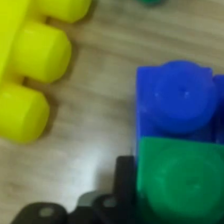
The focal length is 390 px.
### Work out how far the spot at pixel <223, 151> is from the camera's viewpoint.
Relative to the camera, the spot at pixel <223, 151> sits at a depth of 129 millimeters.

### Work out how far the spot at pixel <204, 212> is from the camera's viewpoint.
Relative to the camera, the spot at pixel <204, 212> sits at a depth of 114 millimeters.

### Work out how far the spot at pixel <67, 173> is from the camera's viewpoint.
Relative to the camera, the spot at pixel <67, 173> sits at a depth of 203 millimeters.

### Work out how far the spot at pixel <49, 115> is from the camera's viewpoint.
Relative to the camera, the spot at pixel <49, 115> sits at a depth of 205 millimeters.

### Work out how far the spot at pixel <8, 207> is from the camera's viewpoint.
Relative to the camera, the spot at pixel <8, 207> sits at a depth of 206 millimeters.

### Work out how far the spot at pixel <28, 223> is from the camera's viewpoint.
Relative to the camera, the spot at pixel <28, 223> sits at a depth of 109 millimeters.

